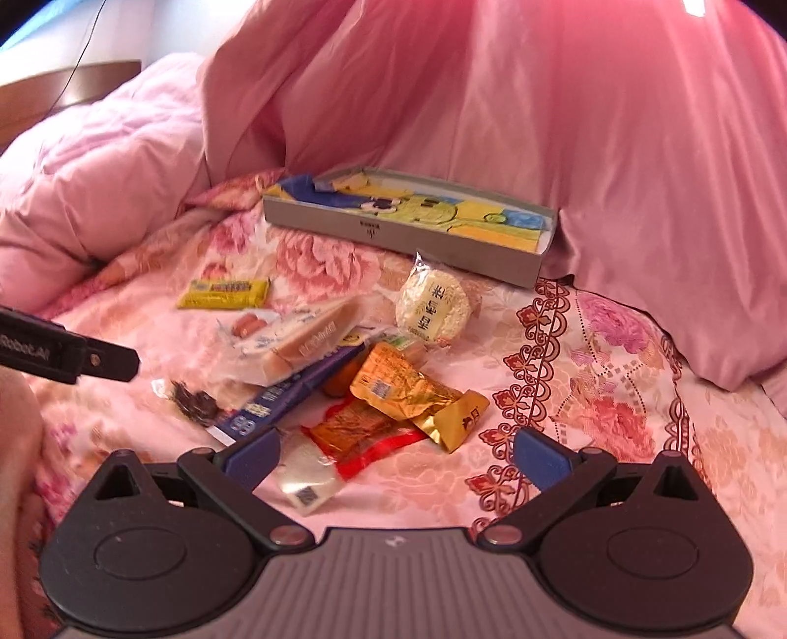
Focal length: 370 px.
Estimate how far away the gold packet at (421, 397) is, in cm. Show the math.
True size ≈ 9.6 cm
Edges: (364, 363), (472, 427)
Size in the image = √((472 - 364)² + (427 - 363)²) = 126 px
Depth = focal length × true size / size in the image = 370 × 9.6 / 126 = 28.2 cm
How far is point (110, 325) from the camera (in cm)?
32.2
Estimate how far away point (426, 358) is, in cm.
32.6
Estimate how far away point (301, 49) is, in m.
0.476
